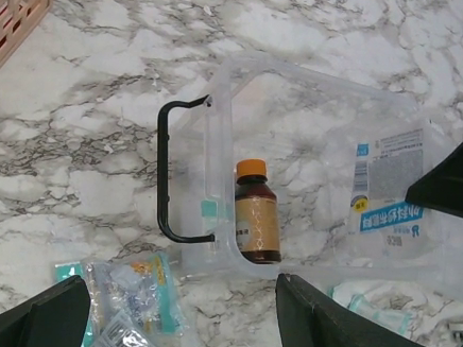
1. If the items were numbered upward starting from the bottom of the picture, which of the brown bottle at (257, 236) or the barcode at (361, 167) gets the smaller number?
the brown bottle
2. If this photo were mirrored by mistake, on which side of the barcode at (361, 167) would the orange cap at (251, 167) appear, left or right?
right
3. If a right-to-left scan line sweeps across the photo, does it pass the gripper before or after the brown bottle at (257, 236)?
after
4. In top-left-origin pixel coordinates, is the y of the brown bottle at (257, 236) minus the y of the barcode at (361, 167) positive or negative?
positive
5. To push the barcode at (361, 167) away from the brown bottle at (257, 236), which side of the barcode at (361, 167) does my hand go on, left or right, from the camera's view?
left
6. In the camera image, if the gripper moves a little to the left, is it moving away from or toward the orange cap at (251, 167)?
away from
